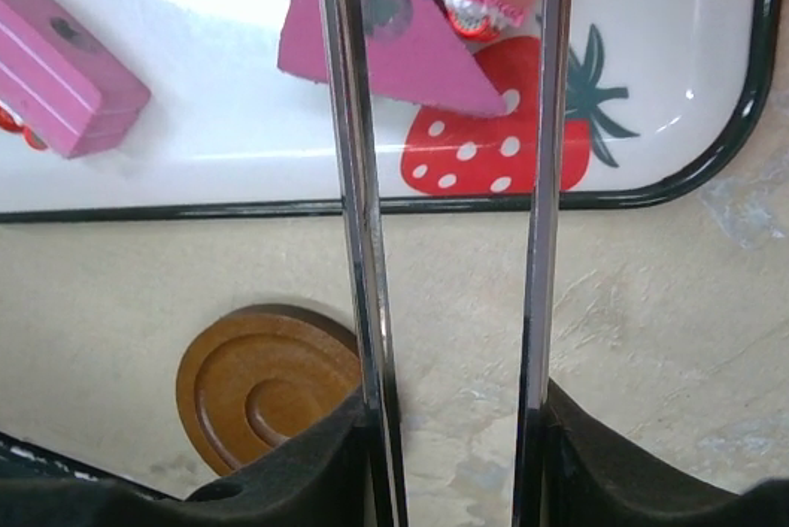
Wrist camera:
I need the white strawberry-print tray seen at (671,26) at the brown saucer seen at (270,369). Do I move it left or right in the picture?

Left.

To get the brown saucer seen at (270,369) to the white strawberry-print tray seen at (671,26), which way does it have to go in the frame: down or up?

Up.

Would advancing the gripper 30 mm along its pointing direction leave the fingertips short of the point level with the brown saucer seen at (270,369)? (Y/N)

Y.

